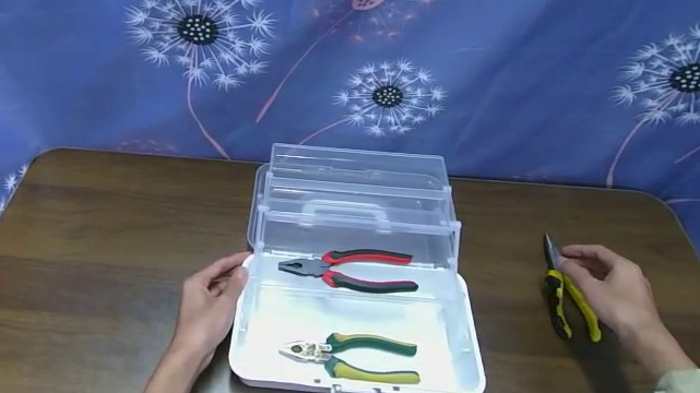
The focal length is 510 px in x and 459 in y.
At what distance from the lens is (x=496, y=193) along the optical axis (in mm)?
907

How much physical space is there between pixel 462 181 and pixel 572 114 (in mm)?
213

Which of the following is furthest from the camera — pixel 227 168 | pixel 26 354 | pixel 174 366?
pixel 227 168

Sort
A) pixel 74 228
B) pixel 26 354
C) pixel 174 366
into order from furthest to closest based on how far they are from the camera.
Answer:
pixel 74 228 > pixel 26 354 > pixel 174 366

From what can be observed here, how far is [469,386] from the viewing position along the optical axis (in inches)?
23.81

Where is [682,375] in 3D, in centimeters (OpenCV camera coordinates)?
(28.2, 16.5, 52.1)

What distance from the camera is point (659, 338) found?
568mm

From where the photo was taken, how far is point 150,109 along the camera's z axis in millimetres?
695

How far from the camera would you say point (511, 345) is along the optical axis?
28.02 inches

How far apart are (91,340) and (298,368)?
25.0 cm

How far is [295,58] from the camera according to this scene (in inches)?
23.92

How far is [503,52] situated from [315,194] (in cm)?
33.0

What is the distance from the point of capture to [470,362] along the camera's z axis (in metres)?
0.617

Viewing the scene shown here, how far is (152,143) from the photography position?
2.512 ft

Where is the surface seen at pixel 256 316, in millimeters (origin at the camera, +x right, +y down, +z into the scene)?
(-120, 166, 664)

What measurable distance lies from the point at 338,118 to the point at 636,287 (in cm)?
40.6

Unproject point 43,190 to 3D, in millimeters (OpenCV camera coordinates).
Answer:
(-470, -6, 728)

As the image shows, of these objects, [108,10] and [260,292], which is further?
[260,292]

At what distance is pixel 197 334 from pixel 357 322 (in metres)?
0.230

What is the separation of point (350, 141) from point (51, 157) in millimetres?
500

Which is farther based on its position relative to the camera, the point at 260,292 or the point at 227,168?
the point at 227,168

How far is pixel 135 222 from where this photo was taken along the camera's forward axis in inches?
27.82

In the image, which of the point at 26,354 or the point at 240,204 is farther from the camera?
the point at 240,204
